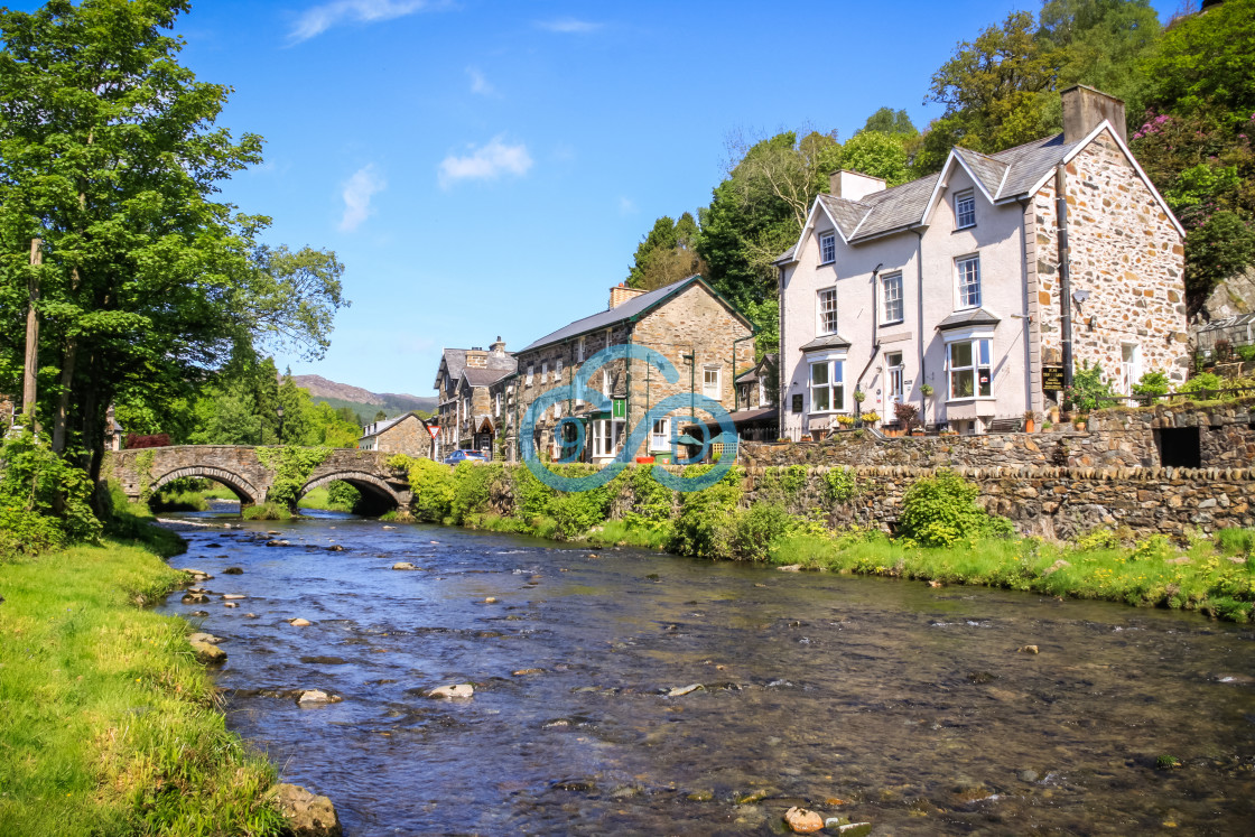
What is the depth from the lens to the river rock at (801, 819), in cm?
634.4
